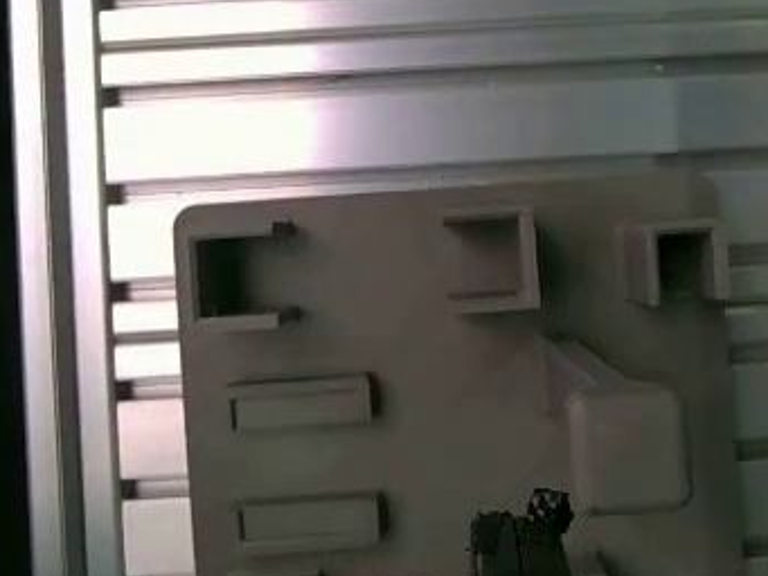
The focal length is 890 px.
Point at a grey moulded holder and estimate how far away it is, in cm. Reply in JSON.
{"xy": [420, 329], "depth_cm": 35.5}
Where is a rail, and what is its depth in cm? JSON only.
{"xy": [46, 102], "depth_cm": 36.1}
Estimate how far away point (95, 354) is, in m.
0.359
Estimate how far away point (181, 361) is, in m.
0.354
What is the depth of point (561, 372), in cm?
30.2
